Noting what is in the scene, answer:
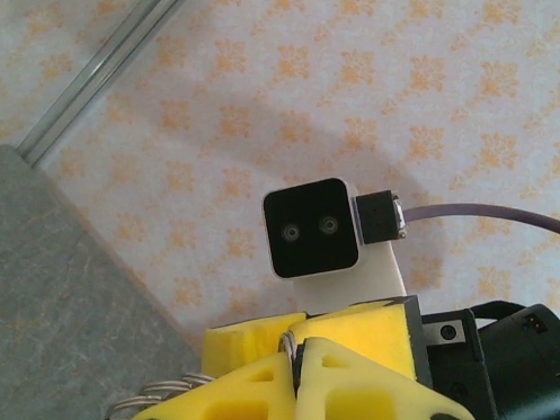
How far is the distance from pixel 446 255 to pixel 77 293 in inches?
20.04

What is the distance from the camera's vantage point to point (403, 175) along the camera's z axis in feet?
2.048

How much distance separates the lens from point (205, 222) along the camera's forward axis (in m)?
0.701

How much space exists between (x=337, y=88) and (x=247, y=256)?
11.30 inches

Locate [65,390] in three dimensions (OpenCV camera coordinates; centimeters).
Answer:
(-23.0, 19.4, 48.4)

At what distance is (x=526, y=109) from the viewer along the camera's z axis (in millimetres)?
574

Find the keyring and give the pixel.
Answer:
[154, 400]

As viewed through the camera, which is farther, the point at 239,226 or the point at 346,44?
the point at 239,226

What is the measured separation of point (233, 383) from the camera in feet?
0.247

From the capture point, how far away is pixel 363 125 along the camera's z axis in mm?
625

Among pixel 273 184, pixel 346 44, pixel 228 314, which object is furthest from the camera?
pixel 228 314

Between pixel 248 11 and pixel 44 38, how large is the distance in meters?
0.272

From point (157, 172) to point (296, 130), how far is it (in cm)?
23.4

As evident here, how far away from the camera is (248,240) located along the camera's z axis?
2.264ft

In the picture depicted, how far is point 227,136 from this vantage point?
0.671m

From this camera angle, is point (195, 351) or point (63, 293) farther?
point (195, 351)

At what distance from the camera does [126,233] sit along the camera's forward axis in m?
0.733

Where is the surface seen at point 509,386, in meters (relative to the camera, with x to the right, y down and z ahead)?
(0.111, 0.086, 0.211)
